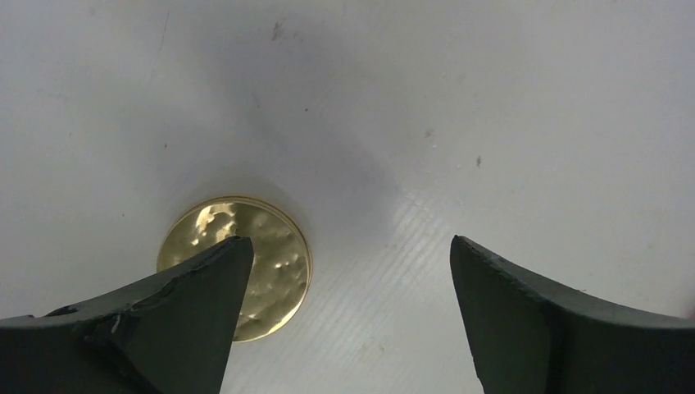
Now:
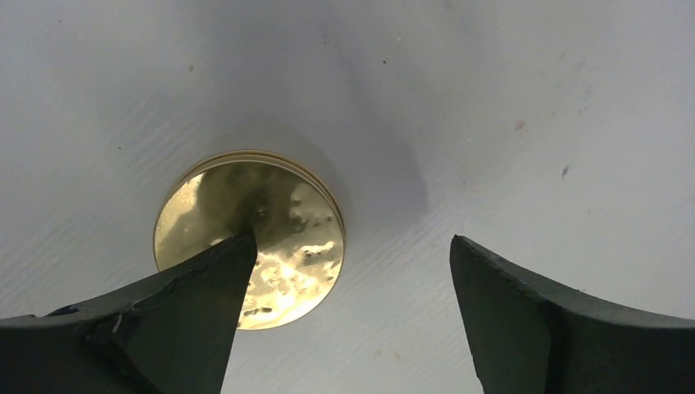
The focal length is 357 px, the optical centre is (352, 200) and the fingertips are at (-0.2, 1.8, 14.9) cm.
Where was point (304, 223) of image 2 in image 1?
[270, 244]
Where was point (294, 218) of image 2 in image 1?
[261, 241]
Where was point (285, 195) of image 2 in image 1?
[250, 224]
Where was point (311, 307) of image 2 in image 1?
[292, 314]
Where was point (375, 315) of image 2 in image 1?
[352, 314]
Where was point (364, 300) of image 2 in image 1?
[339, 303]
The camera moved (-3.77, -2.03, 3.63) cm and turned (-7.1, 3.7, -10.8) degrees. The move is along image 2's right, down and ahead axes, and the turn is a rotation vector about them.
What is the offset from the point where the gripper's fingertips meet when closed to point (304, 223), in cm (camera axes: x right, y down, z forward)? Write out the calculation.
Same point in image 1: (270, 244)
Lens distortion: small
With the camera's turn undone = (270, 244) rotated by (7.1, -3.7, 10.8) degrees = (243, 182)
Shift in x = 243 - 304 = -61 px
Pixels from centre = 243 - 352 = -109 px
Depth = (focal length * move right - pixels from centre * move ahead) / shift = (357 * (-3.77) - (-109) * 3.63) / (-61) = (-1345.89 - (-395.67)) / (-61) = -950.22 / (-61) = 15.6 cm
Right of the camera = (x - centre x) * depth / focal length = (304 - 352) * 15.6 / 357 = -2.1 cm
Down from the camera = (y - centre y) * depth / focal length = (223 - 200) * 15.6 / 357 = 1.0 cm
Offset = (right, down, depth) - fingertips = (-2.1, 1.0, 15.6) - (-0.2, 1.8, 14.9) = (-1.9, -0.8, 0.7) cm
Between the fingers? maybe
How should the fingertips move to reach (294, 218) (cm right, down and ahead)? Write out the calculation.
Same point in image 1: (261, 241)
Lens distortion: small
With the camera's turn undone = (261, 241) rotated by (7.1, -3.7, 10.8) degrees = (234, 177)
Shift in x = 234 - 294 = -60 px
Pixels from centre = 234 - 352 = -118 px
Depth = (focal length * move right - pixels from centre * move ahead) / shift = (357 * (-3.77) - (-118) * 3.63) / (-60) = (-1345.89 - (-428.34)) / (-60) = -917.55 / (-60) = 15.3 cm
Right of the camera = (x - centre x) * depth / focal length = (294 - 352) * 15.3 / 357 = -2.5 cm
Down from the camera = (y - centre y) * depth / focal length = (218 - 200) * 15.3 / 357 = 0.8 cm
Offset = (right, down, depth) - fingertips = (-2.5, 0.8, 15.3) - (-0.2, 1.8, 14.9) = (-2.3, -1.0, 0.4) cm
Between the fingers? maybe
